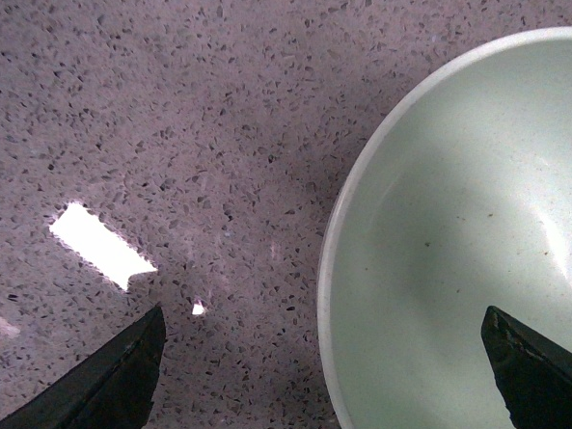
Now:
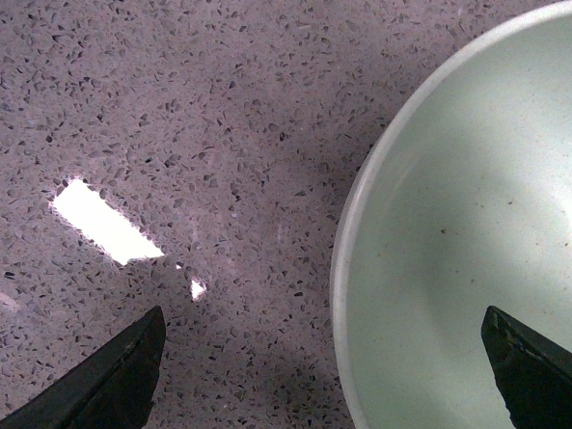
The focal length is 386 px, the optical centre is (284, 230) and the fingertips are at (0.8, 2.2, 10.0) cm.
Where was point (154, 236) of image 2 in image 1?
[151, 256]
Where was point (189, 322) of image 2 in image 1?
[186, 338]
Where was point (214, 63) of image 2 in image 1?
[205, 92]
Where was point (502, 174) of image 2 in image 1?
[480, 189]
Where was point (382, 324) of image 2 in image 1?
[371, 336]
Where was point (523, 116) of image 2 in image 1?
[496, 133]
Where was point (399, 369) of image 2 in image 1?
[388, 378]
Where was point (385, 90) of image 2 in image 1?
[366, 112]
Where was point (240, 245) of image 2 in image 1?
[233, 262]
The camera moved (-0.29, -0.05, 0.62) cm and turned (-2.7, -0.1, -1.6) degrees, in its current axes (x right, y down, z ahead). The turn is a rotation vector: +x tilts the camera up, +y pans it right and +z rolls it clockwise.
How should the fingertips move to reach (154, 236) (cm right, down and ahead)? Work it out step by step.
Same point in image 1: (151, 256)
Lens distortion: small
Without the rotation = (151, 256) rotated by (2.7, 0.1, 1.6) degrees = (152, 234)
Parallax in x = 152 - 154 = -2 px, too small to triangulate
Estimated depth ~ 12.3 cm
Right of the camera = (x - centre x) * depth / focal length = (154 - 284) * 12.3 / 386 = -4.1 cm
Down from the camera = (y - centre y) * depth / focal length = (236 - 230) * 12.3 / 386 = 0.2 cm
From the fingertips = (right, down, depth) - fingertips = (-4.1, 0.2, 12.3) - (0.8, 2.2, 10.0) = (-4.9, -2.0, 2.3) cm
Between the fingers? no
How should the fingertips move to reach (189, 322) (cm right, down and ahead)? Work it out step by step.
Same point in image 1: (186, 338)
Lens distortion: small
Without the rotation = (186, 338) rotated by (2.7, 0.1, 1.6) degrees = (185, 316)
Parallax in y = 316 - 322 = -6 px, too small to triangulate
Estimated depth ~ 12.6 cm
Right of the camera = (x - centre x) * depth / focal length = (189 - 284) * 12.6 / 386 = -3.1 cm
Down from the camera = (y - centre y) * depth / focal length = (322 - 230) * 12.6 / 386 = 3.0 cm
From the fingertips = (right, down, depth) - fingertips = (-3.1, 3.0, 12.6) - (0.8, 2.2, 10.0) = (-3.9, 0.8, 2.6) cm
Between the fingers? no
